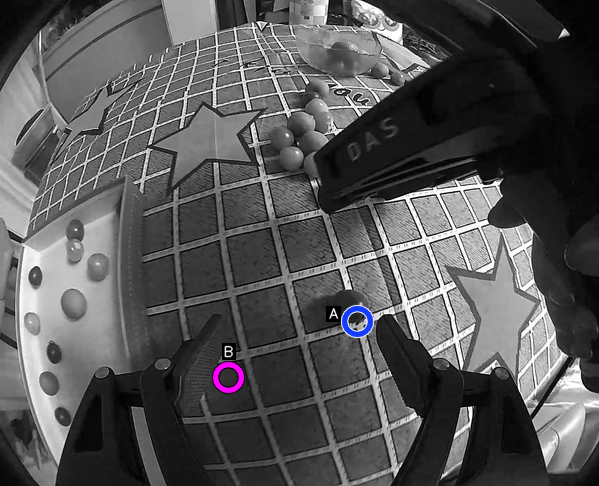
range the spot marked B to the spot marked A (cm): 9.3
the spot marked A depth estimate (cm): 13.7
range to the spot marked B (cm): 13.5
